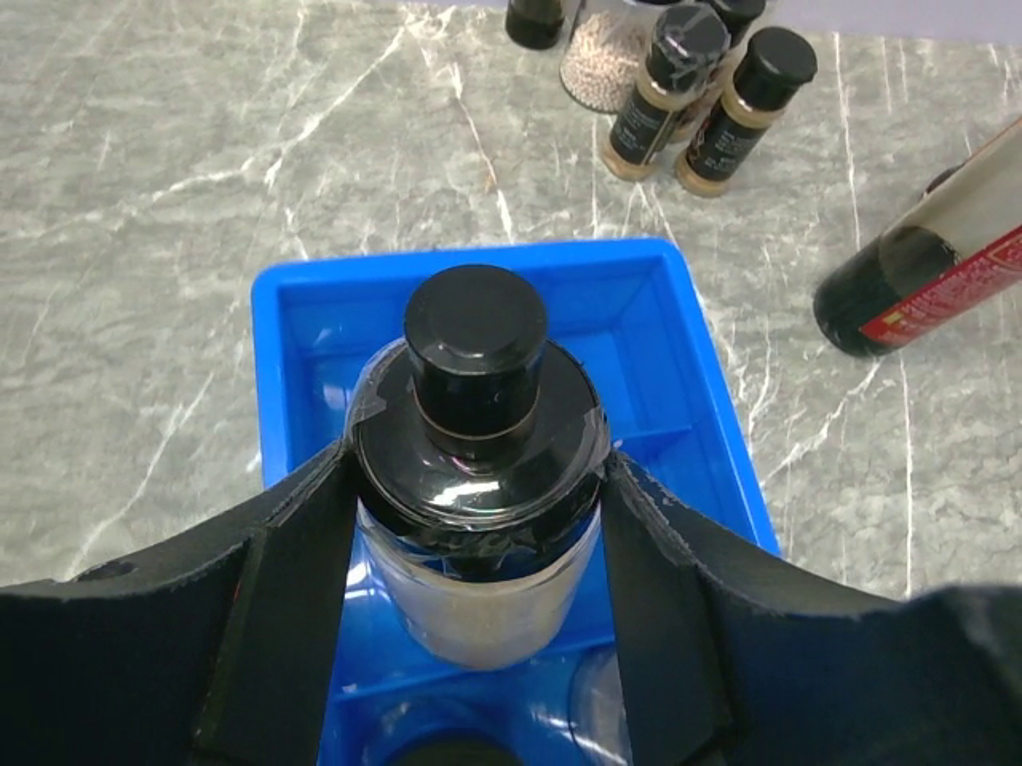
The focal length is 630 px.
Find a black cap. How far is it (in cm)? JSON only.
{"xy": [778, 64], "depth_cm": 33.9}
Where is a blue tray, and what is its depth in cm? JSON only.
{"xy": [623, 304], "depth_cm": 34.4}
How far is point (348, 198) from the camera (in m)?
0.381
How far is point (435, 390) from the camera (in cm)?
10.7
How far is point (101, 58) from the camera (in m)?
0.386
